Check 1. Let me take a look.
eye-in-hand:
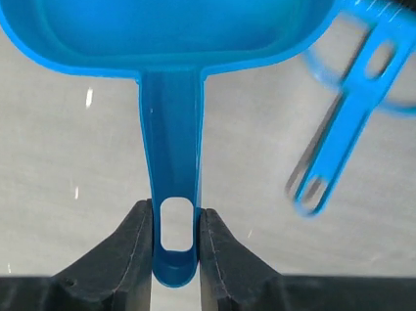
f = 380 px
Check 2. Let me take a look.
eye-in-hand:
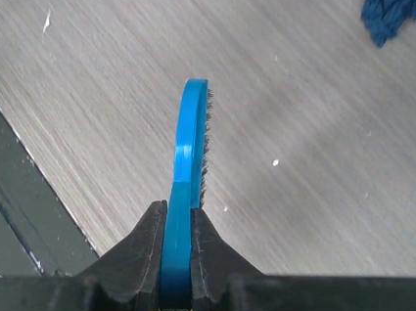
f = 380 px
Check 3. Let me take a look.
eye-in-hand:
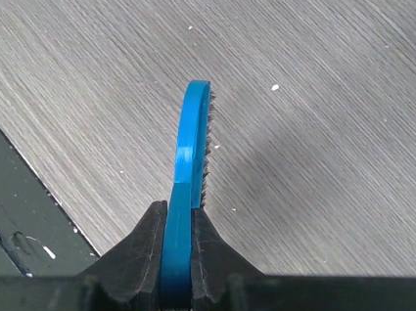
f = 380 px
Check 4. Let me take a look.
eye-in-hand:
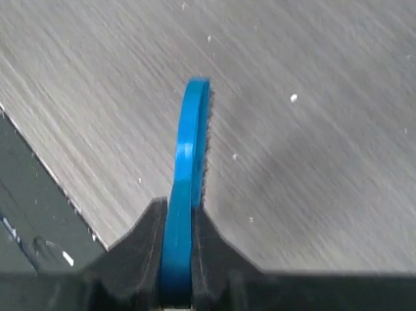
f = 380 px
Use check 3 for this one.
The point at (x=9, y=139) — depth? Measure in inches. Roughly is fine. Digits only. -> 12
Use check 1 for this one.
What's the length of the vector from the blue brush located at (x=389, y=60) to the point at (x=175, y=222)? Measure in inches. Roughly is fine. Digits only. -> 6
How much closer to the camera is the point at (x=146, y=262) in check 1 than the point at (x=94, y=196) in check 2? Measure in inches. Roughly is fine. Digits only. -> 11
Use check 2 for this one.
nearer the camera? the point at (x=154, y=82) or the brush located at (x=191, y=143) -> brush located at (x=191, y=143)
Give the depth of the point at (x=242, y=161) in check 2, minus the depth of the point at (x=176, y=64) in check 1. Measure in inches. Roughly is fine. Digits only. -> 9
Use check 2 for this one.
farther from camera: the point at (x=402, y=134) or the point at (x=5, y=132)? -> point at (x=5, y=132)
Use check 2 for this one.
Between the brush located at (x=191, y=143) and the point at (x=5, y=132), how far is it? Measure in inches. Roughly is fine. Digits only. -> 12
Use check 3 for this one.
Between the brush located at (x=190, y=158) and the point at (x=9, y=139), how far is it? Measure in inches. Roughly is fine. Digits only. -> 9
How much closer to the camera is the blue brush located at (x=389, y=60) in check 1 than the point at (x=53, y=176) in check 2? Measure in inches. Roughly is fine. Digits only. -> 6
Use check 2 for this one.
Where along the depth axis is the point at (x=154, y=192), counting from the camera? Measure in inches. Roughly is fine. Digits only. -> 14
